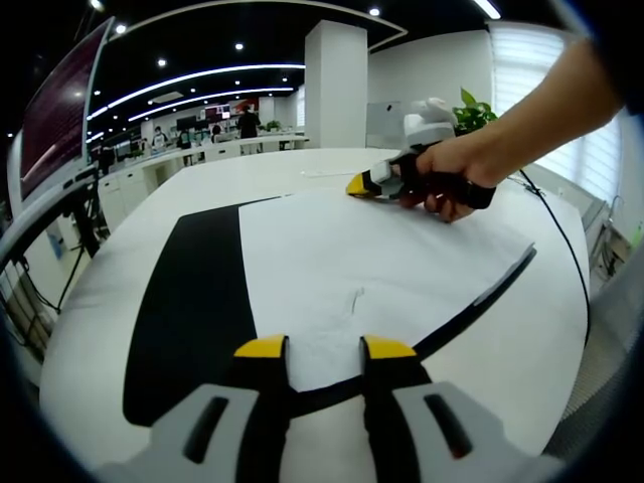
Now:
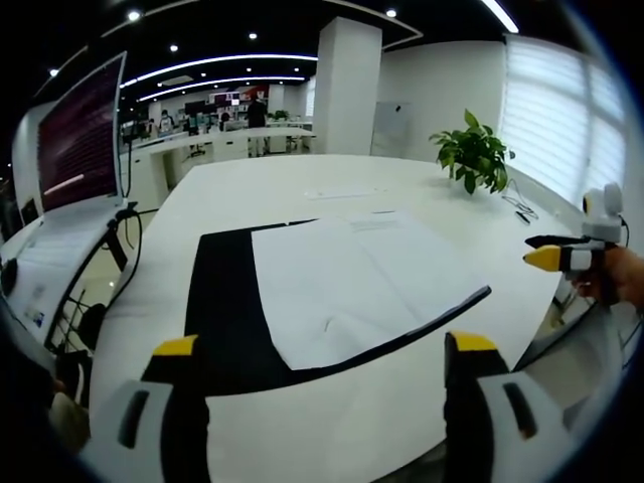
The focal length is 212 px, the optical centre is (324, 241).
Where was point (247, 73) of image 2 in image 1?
[236, 87]
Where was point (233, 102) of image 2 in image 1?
[224, 115]
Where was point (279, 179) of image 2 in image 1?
[273, 166]
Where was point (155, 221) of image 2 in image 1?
[134, 213]
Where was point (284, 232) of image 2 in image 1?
[279, 203]
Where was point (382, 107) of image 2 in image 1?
[373, 108]
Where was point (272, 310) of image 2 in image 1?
[261, 289]
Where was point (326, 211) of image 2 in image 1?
[329, 185]
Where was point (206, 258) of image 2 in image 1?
[180, 237]
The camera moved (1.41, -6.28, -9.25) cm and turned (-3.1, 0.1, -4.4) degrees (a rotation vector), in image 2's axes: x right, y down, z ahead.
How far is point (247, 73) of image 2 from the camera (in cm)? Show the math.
Match in image 1: (236, 87)
Lens distortion: too large to triangulate
Estimated depth ≈ 475.5 cm
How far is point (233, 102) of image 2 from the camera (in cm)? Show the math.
Match in image 1: (224, 115)
Lens distortion: too large to triangulate
Estimated depth ≈ 382.3 cm
